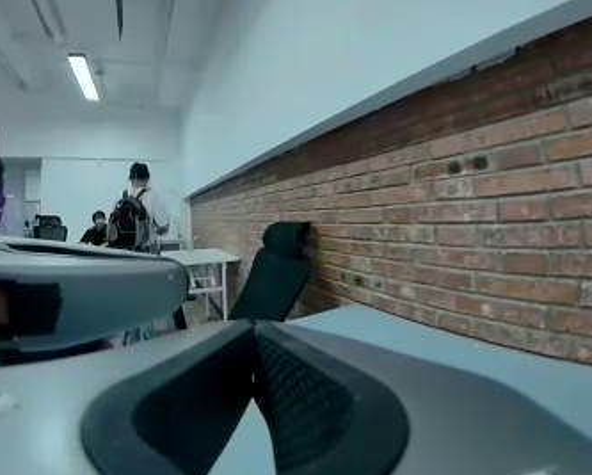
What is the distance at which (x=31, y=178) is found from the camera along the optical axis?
3.049m

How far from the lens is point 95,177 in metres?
3.442

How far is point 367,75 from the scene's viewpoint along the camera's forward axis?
66.9 cm

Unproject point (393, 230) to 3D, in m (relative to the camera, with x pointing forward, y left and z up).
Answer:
(0.843, -0.310, 0.017)

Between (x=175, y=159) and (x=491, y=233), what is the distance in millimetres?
4468

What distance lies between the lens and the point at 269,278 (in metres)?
1.215

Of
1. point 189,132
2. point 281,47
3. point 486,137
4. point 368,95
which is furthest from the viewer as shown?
point 189,132

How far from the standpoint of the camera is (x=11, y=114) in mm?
2566

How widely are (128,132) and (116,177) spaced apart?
79.2 cm

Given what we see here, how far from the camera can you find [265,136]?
126.7 centimetres

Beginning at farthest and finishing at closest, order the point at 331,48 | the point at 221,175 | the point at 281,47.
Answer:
the point at 221,175 → the point at 281,47 → the point at 331,48

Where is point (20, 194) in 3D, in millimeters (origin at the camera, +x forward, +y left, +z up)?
(2983, 4484, 489)

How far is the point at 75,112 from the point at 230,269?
3881 mm

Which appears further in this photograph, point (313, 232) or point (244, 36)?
point (244, 36)

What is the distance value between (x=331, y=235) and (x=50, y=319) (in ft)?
3.508

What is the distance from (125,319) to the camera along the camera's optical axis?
0.094 m

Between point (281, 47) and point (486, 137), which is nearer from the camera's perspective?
point (486, 137)

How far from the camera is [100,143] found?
11.229 feet

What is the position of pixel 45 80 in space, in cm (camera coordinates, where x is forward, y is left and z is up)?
(255.3, 385.3, 227.6)

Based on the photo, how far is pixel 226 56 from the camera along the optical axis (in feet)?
5.692

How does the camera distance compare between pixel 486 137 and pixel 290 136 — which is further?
pixel 290 136

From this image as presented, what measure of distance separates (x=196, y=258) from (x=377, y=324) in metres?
1.661

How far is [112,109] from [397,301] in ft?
15.833
